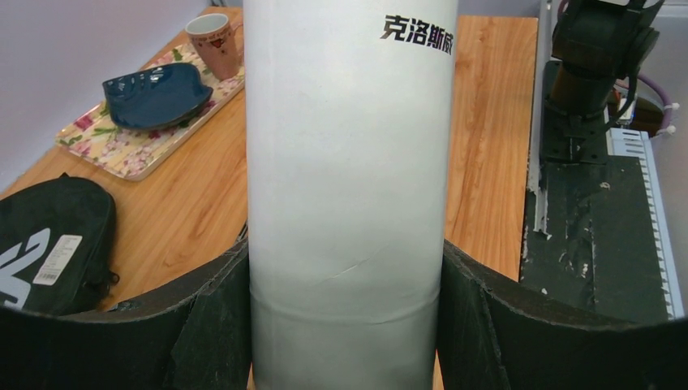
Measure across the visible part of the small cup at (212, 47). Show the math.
Actual span ≈ 6.1 cm
Opposite edges: (198, 53), (233, 40)
Span in the image = √((233 - 198)² + (53 - 40)²) = 37 px
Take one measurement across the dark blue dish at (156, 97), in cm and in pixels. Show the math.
Actual span ≈ 15.2 cm
Opposite edges: (109, 110), (205, 85)
Span in the image = √((205 - 109)² + (110 - 85)²) = 99 px
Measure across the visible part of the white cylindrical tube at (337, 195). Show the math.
Actual span ≈ 5.5 cm
Opposite edges: (249, 195), (445, 195)
Span in the image = 445 - 249 = 196 px
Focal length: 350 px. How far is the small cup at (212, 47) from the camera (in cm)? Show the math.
Depth = focal length · actual span / span in the image = 350 · 6.1 / 37 = 57.7 cm
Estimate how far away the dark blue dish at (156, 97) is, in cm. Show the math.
Depth = focal length · actual span / span in the image = 350 · 15.2 / 99 = 53.7 cm
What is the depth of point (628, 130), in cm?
42.8
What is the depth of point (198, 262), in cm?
39.5
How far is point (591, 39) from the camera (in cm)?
34.7
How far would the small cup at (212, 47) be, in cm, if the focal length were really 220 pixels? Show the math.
Depth = focal length · actual span / span in the image = 220 · 6.1 / 37 = 36.3 cm
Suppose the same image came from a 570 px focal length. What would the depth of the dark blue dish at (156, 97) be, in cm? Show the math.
Depth = focal length · actual span / span in the image = 570 · 15.2 / 99 = 87.5 cm
